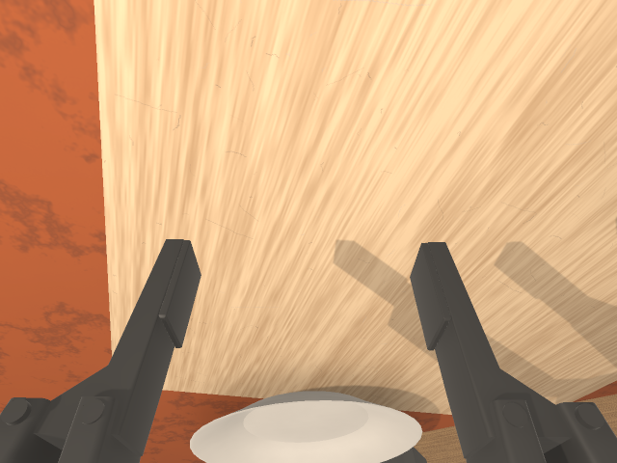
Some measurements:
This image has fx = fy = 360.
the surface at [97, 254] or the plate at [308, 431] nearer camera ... surface at [97, 254]
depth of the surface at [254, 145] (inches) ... 5.8
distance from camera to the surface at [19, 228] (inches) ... 6.7
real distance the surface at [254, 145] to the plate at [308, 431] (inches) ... 13.1
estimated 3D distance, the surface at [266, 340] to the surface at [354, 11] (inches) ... 8.1
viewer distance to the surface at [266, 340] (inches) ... 9.9
